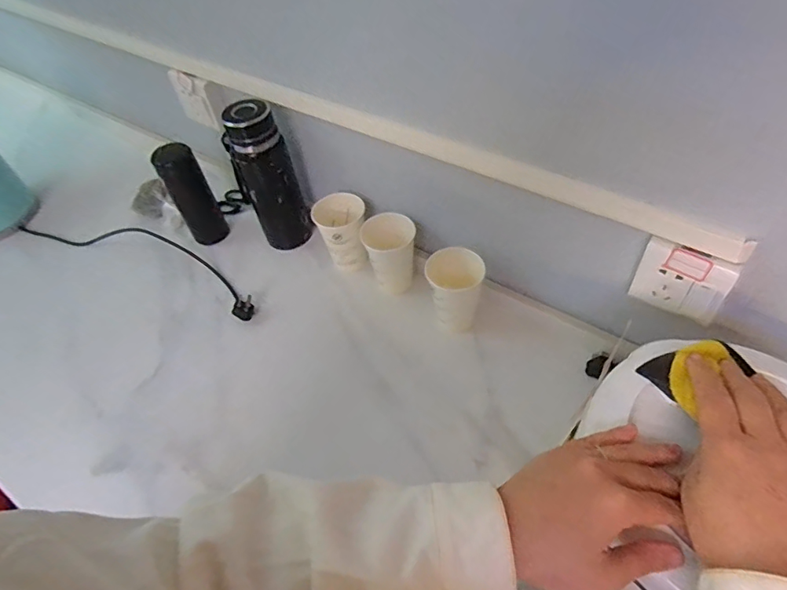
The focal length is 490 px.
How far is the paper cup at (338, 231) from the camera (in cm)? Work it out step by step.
Edge pixels: (342, 192), (342, 270)
Real size ≈ 13.0 cm
Size in the image = 270 - 192 = 78 px
Depth = focal length · real size / size in the image = 490 · 13.0 / 78 = 81.7 cm
